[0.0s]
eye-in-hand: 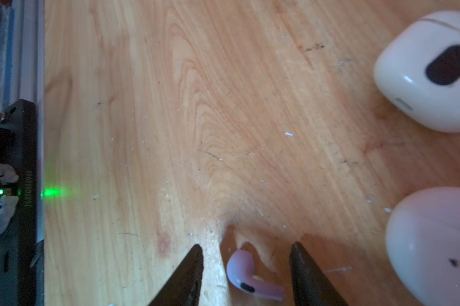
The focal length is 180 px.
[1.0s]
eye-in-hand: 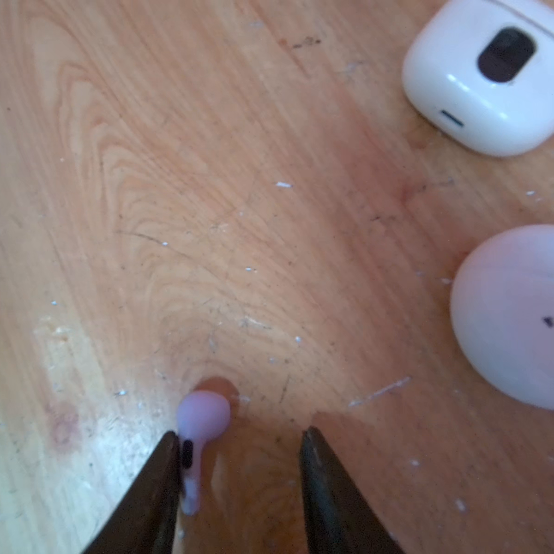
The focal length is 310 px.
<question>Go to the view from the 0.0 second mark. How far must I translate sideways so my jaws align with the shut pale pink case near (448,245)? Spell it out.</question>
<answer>right: seventy-nine millimetres</answer>
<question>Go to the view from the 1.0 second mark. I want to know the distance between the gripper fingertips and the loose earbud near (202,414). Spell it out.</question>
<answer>fourteen millimetres</answer>
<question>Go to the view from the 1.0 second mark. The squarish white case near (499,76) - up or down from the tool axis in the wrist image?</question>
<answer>up</answer>
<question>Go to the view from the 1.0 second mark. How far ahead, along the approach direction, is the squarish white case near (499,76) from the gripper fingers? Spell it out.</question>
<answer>forty-eight millimetres</answer>
